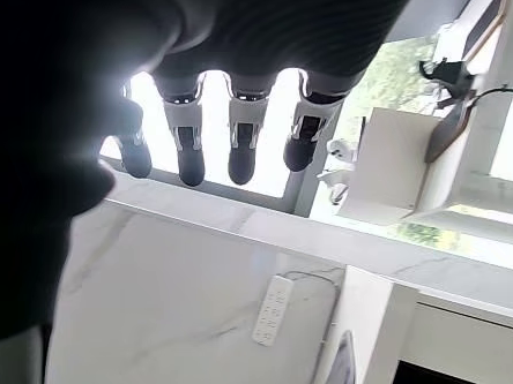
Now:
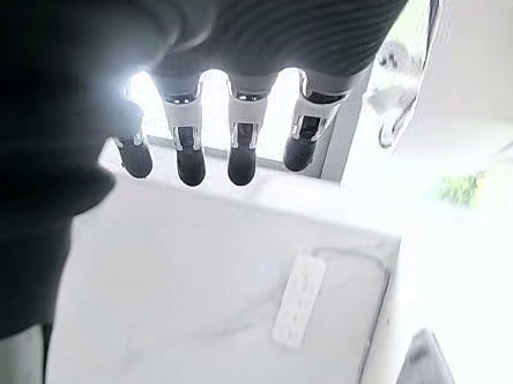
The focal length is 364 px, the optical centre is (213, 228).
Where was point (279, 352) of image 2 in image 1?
[256, 349]
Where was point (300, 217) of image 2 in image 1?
[276, 247]
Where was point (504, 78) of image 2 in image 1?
[405, 173]
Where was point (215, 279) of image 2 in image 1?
[209, 292]
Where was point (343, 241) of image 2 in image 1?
[307, 266]
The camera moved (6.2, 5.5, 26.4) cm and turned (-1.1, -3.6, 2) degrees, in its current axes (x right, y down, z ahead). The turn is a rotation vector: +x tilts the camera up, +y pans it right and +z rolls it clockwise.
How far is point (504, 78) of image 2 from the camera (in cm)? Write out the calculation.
Match in image 1: (405, 173)
Lens distortion: small
With the camera's turn undone = (405, 173) rotated by (1.1, 3.6, -2) degrees = (434, 156)
Shift in y = 156 - 78 = 78 px
Pixels from centre = 156 - 228 = -72 px
Depth = (focal length × move down - pixels from centre × move ahead) / shift = (364 × 5.5 - (-72) × 26.4) / 78 = (2002 - (-1900.8)) / 78 = 3902.8 / 78 = 50.0 cm
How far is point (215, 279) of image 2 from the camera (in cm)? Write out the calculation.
Match in image 1: (209, 292)
Lens distortion: small
With the camera's turn undone = (209, 292) rotated by (1.1, 3.6, -2) degrees = (234, 285)
Shift in x = 234 - 215 = 19 px
Pixels from centre = 234 - 213 = 21 px
Depth = (focal length × move right - pixels from centre × move ahead) / shift = (364 × 6.2 - 21 × 26.4) / 19 = (2256.8 - 554.4) / 19 = 1702.4 / 19 = 89.6 cm
